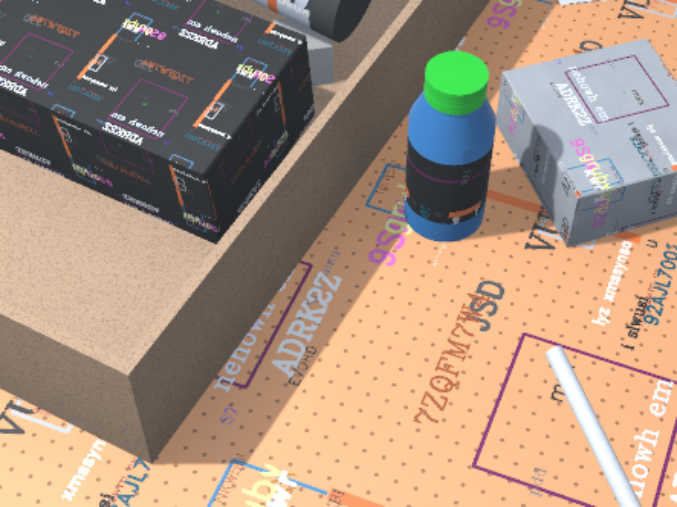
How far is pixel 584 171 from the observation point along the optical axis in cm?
61.4

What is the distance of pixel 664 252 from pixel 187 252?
0.816 ft

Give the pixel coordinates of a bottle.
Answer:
(450, 148)

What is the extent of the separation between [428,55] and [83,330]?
0.809 ft

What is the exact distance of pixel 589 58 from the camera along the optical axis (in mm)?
666

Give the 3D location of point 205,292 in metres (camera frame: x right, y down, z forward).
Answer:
(-0.058, 0.017, 0.538)

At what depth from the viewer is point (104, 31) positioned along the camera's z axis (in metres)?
0.63

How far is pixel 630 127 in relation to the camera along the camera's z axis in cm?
63.3

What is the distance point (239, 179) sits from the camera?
2.031ft

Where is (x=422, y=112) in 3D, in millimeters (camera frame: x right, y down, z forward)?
(40, -68, 585)

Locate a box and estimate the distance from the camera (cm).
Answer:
(610, 141), 62.7 cm

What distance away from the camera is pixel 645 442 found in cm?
56.3

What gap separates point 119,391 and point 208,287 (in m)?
0.06

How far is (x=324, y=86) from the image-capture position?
2.318 feet

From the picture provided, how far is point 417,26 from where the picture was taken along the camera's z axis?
654 mm
